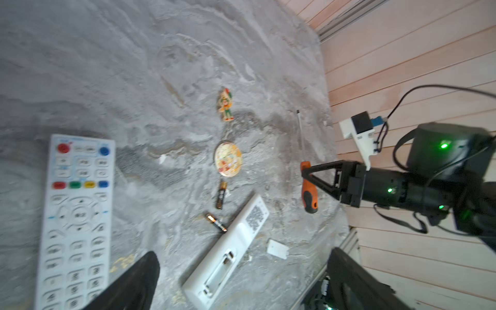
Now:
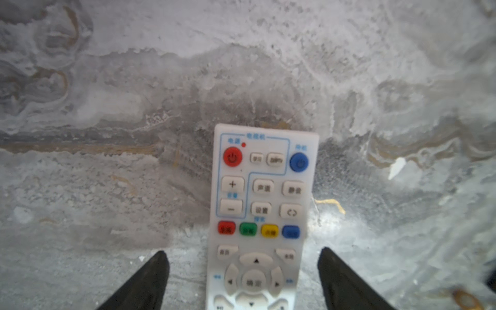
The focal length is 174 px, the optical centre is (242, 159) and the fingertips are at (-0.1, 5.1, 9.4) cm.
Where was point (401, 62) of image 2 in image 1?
[153, 118]
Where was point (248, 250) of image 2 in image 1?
[75, 195]
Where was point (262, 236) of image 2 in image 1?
[85, 187]
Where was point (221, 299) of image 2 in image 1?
[54, 231]
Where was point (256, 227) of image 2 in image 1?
[80, 182]
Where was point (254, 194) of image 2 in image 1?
[78, 165]
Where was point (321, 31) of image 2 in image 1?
[114, 103]
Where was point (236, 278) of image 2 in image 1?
[67, 213]
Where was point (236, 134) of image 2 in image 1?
[65, 138]
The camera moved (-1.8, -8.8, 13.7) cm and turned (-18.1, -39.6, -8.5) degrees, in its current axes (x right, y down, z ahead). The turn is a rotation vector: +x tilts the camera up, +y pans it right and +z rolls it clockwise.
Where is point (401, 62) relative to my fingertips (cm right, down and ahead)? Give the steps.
Match in image 1: (153, 118)
Lens distortion: small
Without the rotation = (153, 118) rotated by (18.1, 39.6, 8.5) degrees = (290, 53)
Shift in x = 290 - 401 = -111 px
Pixels from centre = 290 - 242 = 48 px
Depth = (focal length * move right - pixels from centre * move ahead) / shift = (174 * (-1.8) - 48 * 13.7) / (-111) = (-313.2 - 657.6) / (-111) = -970.8 / (-111) = 8.7 cm
Right of the camera: about 8.0 cm
Down from the camera: about -4.6 cm
Offset = (right, down, depth) - fingertips = (8.0, -4.6, 8.7) - (-0.1, 5.1, 9.4) = (8.1, -9.7, -0.7) cm
Would closing now pinch that exact spot? no
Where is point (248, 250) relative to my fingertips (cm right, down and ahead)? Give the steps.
Match in image 1: (75, 195)
Lens distortion: small
Without the rotation = (75, 195) rotated by (18.1, 39.6, 8.5) degrees = (230, 125)
Shift in y = 125 - 250 = -125 px
Pixels from centre = 125 - 159 = -34 px
Depth = (focal length * move down - pixels from centre * move ahead) / shift = (174 * (-8.8) - (-34) * 13.7) / (-125) = (-1531.2 - (-465.8)) / (-125) = -1065.4 / (-125) = 8.5 cm
Right of the camera: about 0.3 cm
Down from the camera: about 4.1 cm
Offset = (right, down, depth) - fingertips = (0.3, 4.1, 8.5) - (-0.1, 5.1, 9.4) = (0.4, -1.0, -0.9) cm
Would closing now pinch that exact spot? maybe
